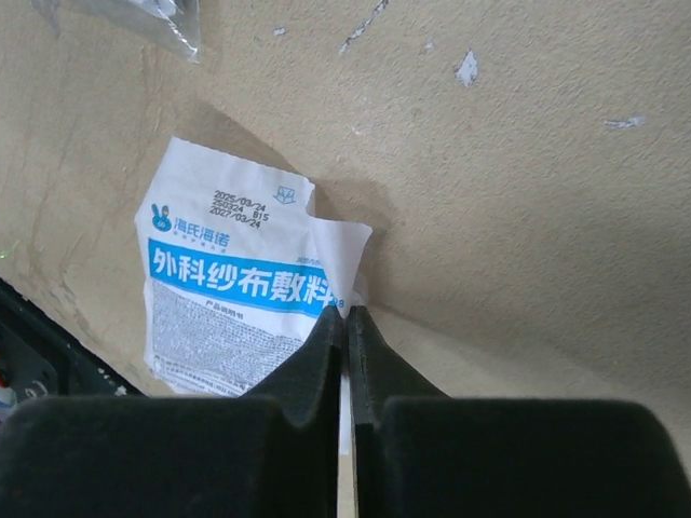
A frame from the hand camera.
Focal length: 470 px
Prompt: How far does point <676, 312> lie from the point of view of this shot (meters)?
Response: Maybe 0.114 meters.

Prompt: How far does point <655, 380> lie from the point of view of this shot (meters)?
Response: Maybe 0.124 meters.

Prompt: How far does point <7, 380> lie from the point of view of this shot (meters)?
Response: Maybe 0.322 meters.

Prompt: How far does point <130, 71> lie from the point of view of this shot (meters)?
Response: Maybe 0.162 meters.

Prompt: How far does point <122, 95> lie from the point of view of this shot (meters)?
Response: Maybe 0.168 meters.

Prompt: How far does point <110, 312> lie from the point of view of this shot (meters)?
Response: Maybe 0.241 meters.

